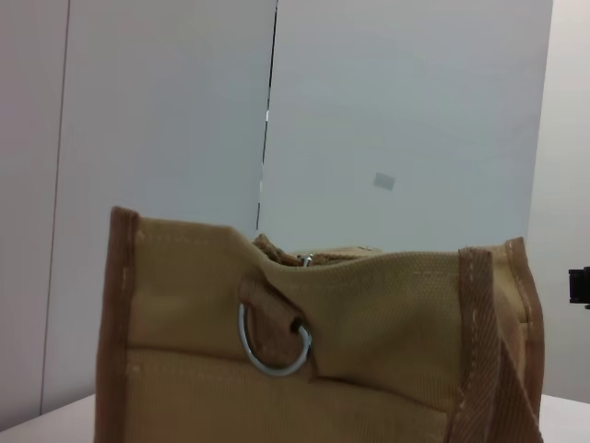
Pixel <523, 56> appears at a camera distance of 74.2 cm.
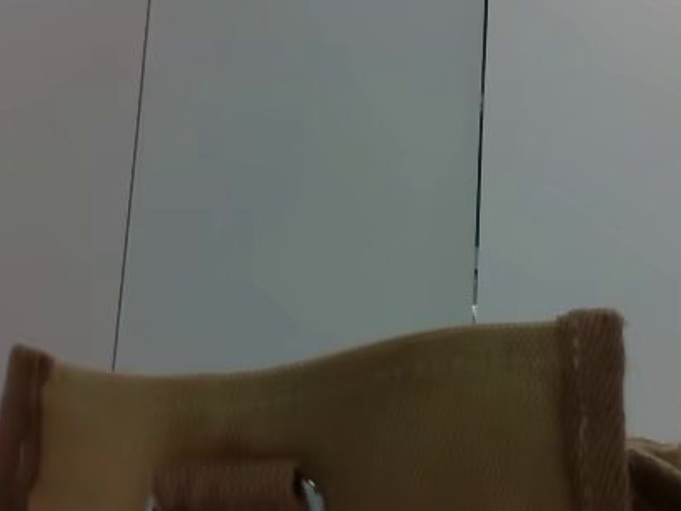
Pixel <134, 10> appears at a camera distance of 64.8 cm.
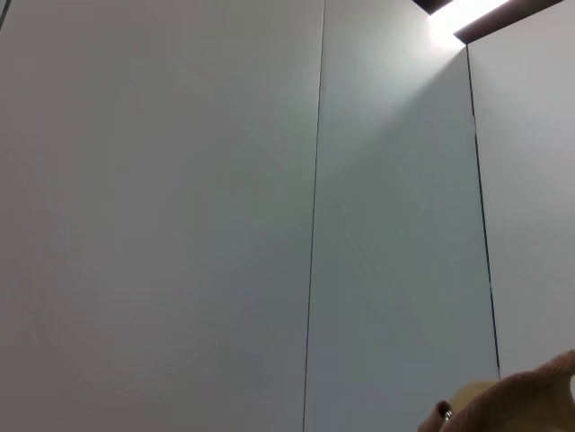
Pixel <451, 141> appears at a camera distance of 99.4 cm.
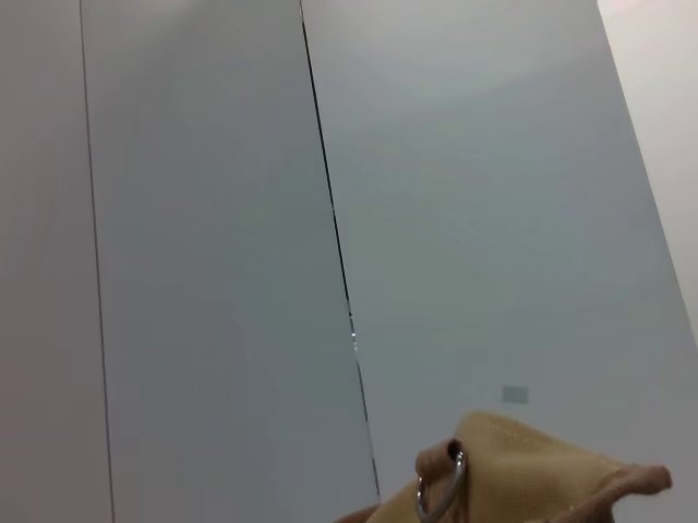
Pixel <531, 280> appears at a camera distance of 77.8 cm.
